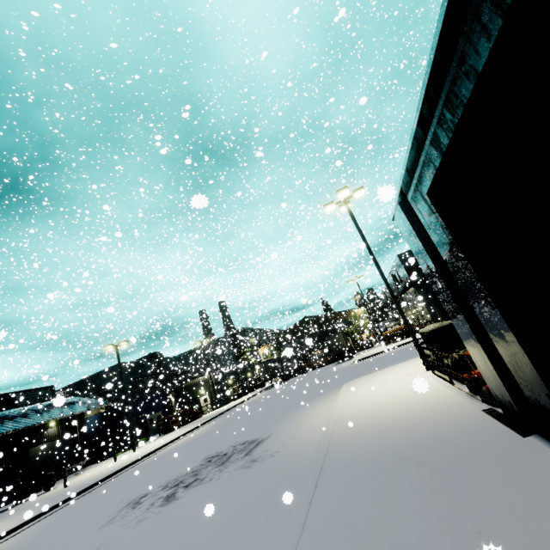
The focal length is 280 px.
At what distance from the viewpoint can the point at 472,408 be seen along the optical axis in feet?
21.6

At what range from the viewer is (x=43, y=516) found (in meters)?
13.6

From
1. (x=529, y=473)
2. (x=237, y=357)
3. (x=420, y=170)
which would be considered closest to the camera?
(x=529, y=473)

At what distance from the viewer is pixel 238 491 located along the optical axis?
7.65 m

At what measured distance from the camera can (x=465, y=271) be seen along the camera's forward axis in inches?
198

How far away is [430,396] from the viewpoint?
866cm

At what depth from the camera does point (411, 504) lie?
400 cm

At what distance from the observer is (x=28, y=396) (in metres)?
34.7

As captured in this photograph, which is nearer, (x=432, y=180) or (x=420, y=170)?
(x=432, y=180)

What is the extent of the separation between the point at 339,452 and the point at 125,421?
6577mm

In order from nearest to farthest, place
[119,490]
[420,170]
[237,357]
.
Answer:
[420,170], [119,490], [237,357]

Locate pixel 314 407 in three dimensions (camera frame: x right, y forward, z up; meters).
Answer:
(2.22, 15.29, -7.38)

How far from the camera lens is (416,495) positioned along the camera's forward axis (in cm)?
418

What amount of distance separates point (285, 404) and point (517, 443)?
1796 centimetres

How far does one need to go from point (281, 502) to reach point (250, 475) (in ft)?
9.24

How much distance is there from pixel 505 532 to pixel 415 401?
6152 millimetres

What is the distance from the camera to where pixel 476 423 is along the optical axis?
18.9 ft

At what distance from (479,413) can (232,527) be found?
594 centimetres

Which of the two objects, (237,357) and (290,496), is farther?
(237,357)

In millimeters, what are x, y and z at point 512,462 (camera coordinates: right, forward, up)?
(3534, 4090, -2793)

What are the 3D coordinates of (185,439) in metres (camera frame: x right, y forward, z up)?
(-7.31, 22.39, -13.40)

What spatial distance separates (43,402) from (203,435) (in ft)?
95.3

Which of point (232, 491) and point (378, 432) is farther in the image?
point (232, 491)
